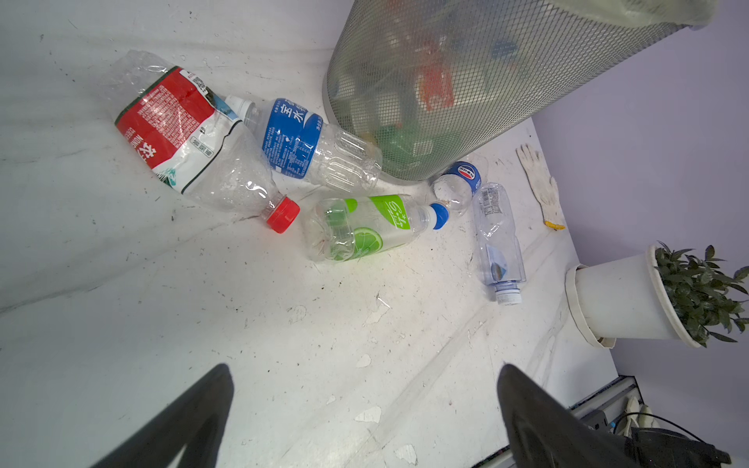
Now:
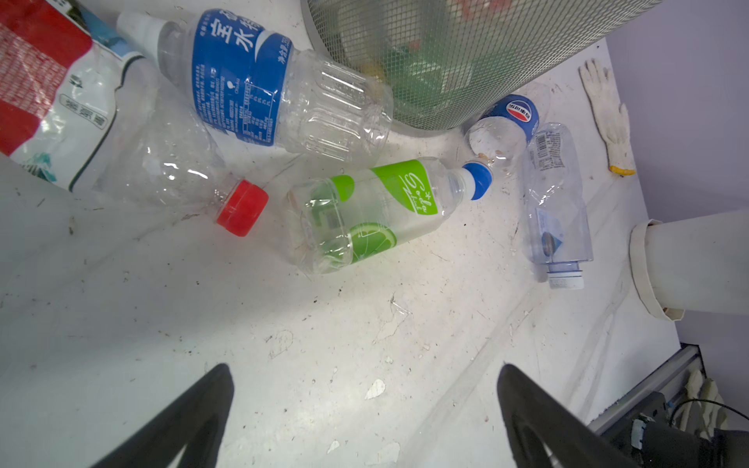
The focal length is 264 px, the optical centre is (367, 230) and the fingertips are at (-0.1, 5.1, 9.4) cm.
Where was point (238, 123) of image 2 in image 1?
[286, 162]
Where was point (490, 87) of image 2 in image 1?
[445, 154]
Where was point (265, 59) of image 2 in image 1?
[309, 127]
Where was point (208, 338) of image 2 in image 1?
[249, 302]
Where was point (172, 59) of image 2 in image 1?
[252, 123]
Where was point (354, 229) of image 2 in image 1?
[356, 230]
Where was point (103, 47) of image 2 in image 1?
[223, 114]
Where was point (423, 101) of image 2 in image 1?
[401, 160]
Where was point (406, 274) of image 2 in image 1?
[388, 278]
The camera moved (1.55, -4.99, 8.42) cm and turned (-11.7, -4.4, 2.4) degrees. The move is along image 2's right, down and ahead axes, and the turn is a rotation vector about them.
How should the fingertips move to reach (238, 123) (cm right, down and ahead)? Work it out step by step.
Same point in image 1: (286, 162)
Lens distortion: small
Without the rotation = (286, 162) rotated by (11.7, 4.4, -2.4) degrees = (298, 106)
Parallax in x = 298 - 238 = 60 px
Pixels from centre = 298 - 367 = -69 px
Depth = (focal length * move right - pixels from centre * move ahead) / parallax = (264 * 1.55 - (-69) * 8.42) / 60 = (409.2 - (-580.98)) / 60 = 990.18 / 60 = 16.5 cm
Right of the camera: about -8.0 cm
Down from the camera: about -6.2 cm
Offset = (right, down, depth) - fingertips = (-8.0, -6.2, 16.5) - (-0.1, 5.1, 9.4) = (-7.9, -11.3, 7.1) cm
Between the fingers? no
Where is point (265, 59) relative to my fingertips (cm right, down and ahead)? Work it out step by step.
Same point in image 1: (309, 127)
Lens distortion: small
Without the rotation = (309, 127) rotated by (11.7, 4.4, -2.4) degrees = (319, 63)
Parallax in x = 319 - 265 = 54 px
Pixels from centre = 319 - 367 = -48 px
Depth = (focal length * move right - pixels from centre * move ahead) / parallax = (264 * 1.55 - (-48) * 8.42) / 54 = (409.2 - (-404.16)) / 54 = 813.36 / 54 = 15.1 cm
Right of the camera: about -5.8 cm
Down from the camera: about -9.1 cm
Offset = (right, down, depth) - fingertips = (-5.8, -9.1, 15.1) - (-0.1, 5.1, 9.4) = (-5.7, -14.2, 5.7) cm
Between the fingers? no
